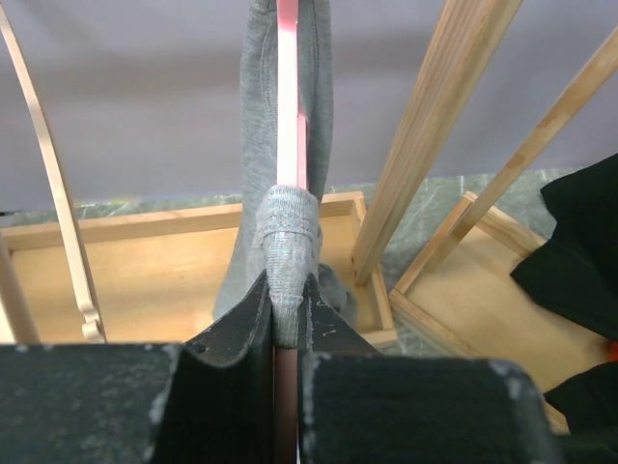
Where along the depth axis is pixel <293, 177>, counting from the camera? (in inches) 4.8 inches
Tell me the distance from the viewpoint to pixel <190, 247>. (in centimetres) 59.9 centimetres
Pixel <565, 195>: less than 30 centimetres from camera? Nope
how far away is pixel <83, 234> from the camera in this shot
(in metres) 0.571 metres
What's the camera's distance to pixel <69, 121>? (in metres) 0.490 metres
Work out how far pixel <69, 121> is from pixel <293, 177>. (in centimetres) 49.7 centimetres
